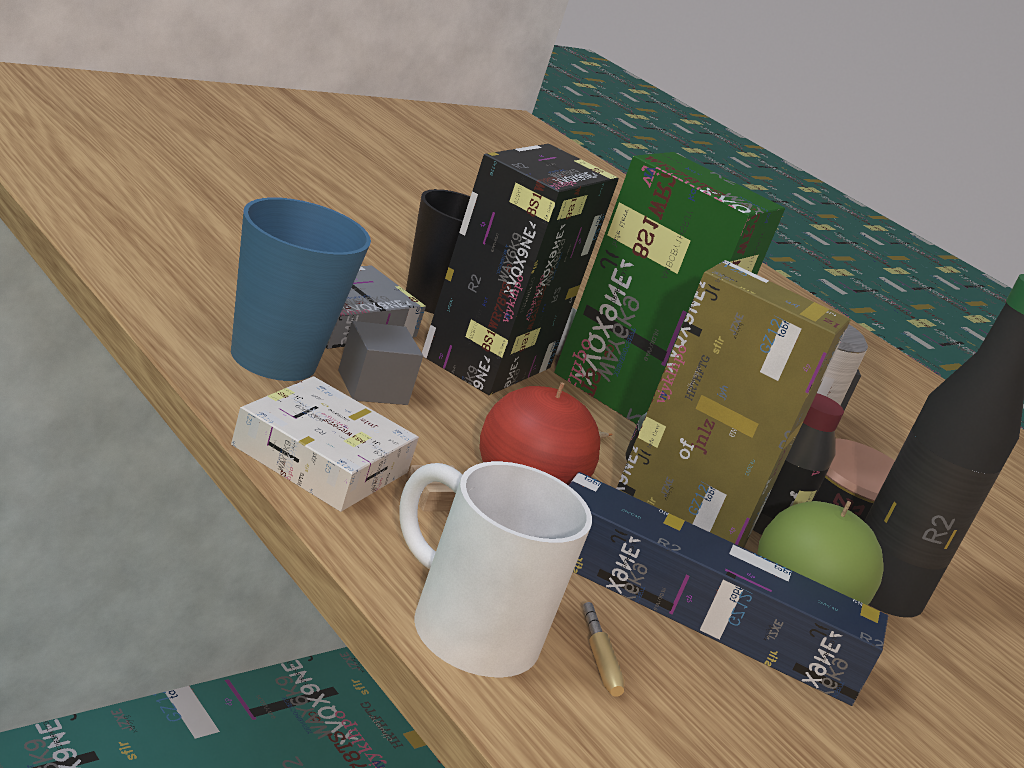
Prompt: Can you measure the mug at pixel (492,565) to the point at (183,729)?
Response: approx. 1335 millimetres

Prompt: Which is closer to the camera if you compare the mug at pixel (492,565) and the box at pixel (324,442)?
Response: the mug

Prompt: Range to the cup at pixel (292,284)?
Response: approx. 834 millimetres

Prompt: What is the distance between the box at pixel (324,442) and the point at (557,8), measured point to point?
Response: approx. 1037 millimetres

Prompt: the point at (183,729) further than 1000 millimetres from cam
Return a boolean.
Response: true

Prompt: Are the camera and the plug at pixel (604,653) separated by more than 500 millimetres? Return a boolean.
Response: true

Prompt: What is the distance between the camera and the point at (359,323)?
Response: approx. 896 millimetres

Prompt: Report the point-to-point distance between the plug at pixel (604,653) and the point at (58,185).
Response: approx. 619 millimetres

